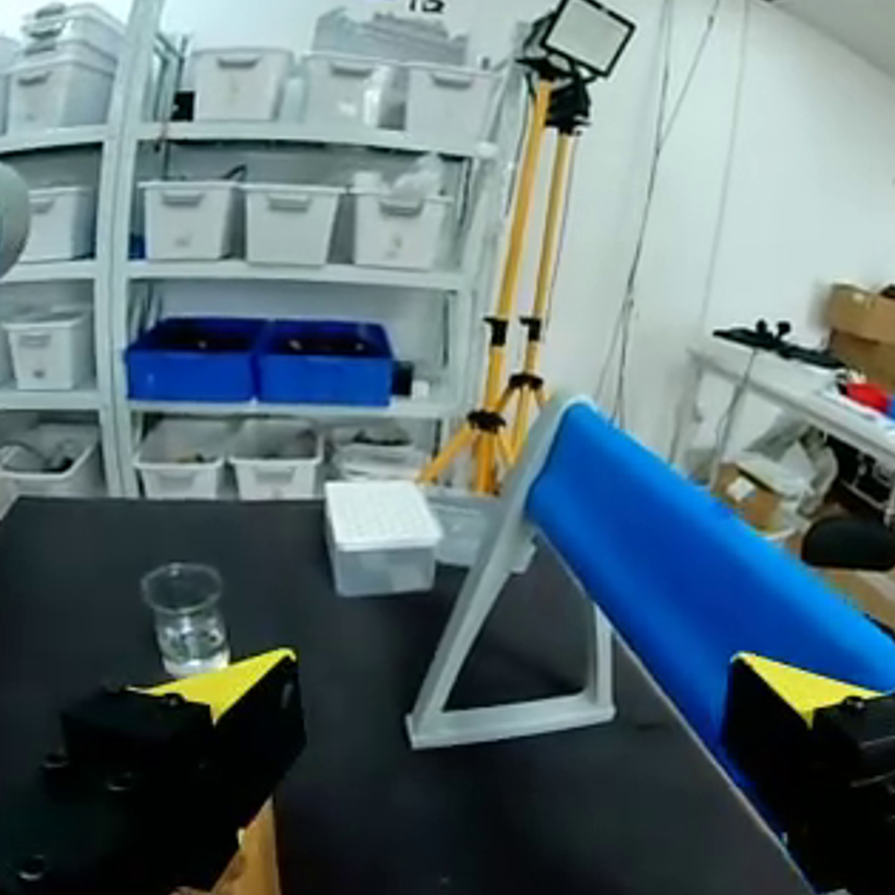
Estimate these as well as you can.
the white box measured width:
0.111 m
